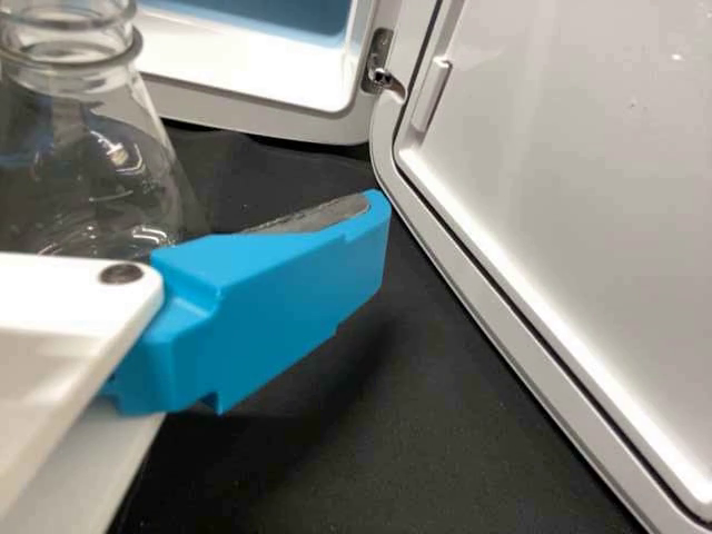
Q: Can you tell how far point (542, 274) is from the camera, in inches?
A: 7.6in
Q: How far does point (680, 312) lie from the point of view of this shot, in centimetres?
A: 15.0cm
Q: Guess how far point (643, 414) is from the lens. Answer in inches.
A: 6.5in
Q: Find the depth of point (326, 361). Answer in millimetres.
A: 196mm
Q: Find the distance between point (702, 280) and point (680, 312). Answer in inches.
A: 0.5in
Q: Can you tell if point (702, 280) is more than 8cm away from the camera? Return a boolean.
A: true
